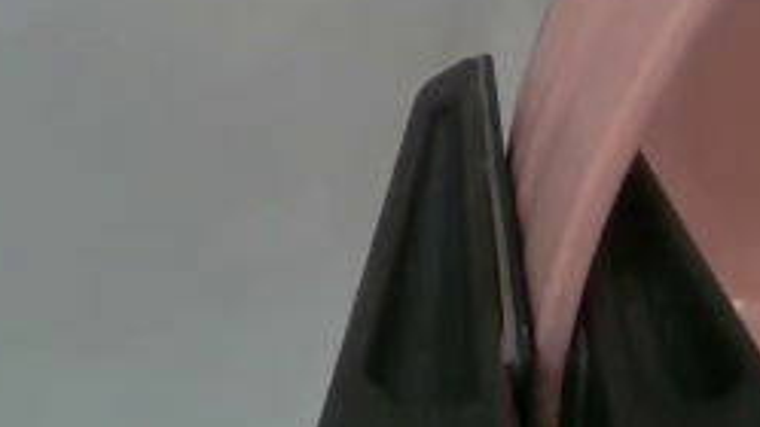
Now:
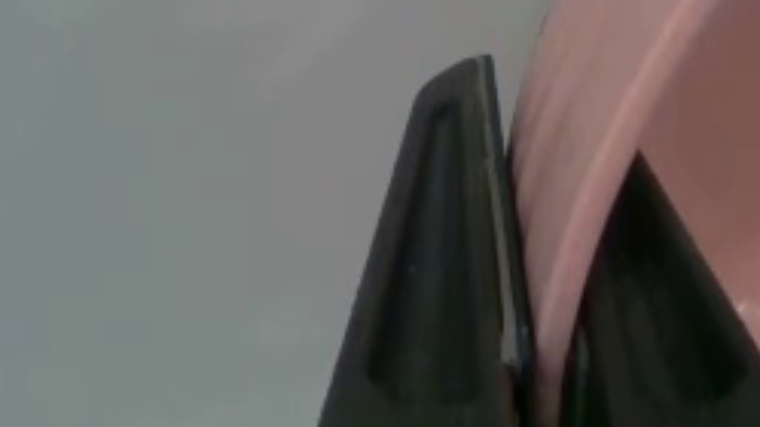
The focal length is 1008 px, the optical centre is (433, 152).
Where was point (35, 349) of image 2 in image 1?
[32, 183]
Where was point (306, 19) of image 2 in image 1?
out of view
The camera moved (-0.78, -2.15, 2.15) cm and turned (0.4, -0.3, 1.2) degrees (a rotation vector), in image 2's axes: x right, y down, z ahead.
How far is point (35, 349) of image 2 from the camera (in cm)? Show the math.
Same point in image 1: (32, 183)
Lens distortion: small
Corrected for the turn = (32, 183) rotated by (-0.4, 0.3, -1.2) degrees = (39, 198)
Disparity in y = 198 - 349 = -151 px
Pixels from centre = 198 - 152 = 46 px
Depth = (focal length * move down - pixels from centre * move ahead) / disparity = (1008 * (-2.15) - 46 * 2.15) / (-151) = (-2167.2 - 98.9) / (-151) = -2266.1 / (-151) = 15.0 cm
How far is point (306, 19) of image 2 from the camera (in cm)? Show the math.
Same point in image 1: out of view, so can't triangulate
Estimated depth: about 14.6 cm
